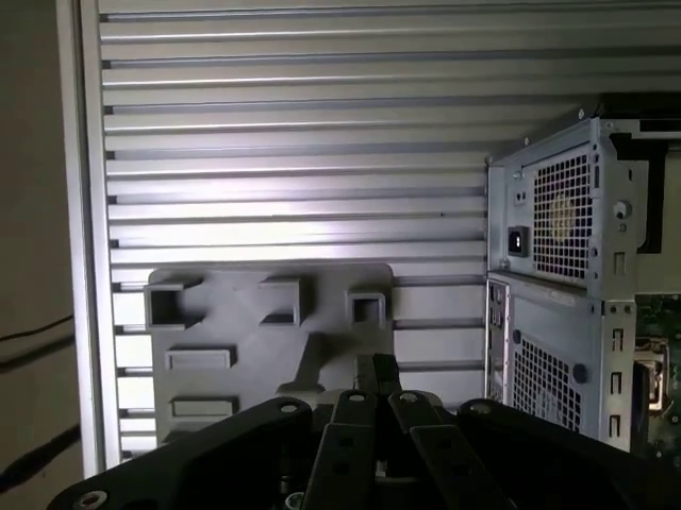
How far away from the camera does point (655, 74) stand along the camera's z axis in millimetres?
358

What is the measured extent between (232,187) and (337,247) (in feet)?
0.353

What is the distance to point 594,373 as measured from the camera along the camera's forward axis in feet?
0.699

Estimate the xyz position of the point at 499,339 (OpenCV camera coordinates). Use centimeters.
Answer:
(12.8, 6.4, 33.8)

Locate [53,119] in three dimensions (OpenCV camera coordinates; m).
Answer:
(-0.786, -0.383, 1.137)

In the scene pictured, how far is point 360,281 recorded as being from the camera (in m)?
0.373

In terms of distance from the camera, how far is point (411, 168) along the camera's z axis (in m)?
0.369

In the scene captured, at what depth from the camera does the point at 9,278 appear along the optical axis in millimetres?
1175

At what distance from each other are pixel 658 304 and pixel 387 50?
32.5 cm

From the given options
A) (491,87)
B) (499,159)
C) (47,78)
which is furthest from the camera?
(47,78)

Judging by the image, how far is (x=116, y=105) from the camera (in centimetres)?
37.1

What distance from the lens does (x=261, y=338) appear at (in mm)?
375

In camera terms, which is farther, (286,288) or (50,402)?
(50,402)

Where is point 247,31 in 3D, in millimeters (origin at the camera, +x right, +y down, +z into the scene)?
(-82, -199, 363)

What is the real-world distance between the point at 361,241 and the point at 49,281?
1157 mm

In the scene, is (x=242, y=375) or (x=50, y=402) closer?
(x=242, y=375)

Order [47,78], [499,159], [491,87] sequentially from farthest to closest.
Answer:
[47,78] → [491,87] → [499,159]

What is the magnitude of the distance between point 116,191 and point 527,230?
351 mm

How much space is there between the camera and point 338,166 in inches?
14.58

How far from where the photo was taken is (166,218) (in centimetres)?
37.8

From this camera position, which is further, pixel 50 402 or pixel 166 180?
pixel 50 402

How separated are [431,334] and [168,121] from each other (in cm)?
30.2

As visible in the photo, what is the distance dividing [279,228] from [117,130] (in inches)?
6.71
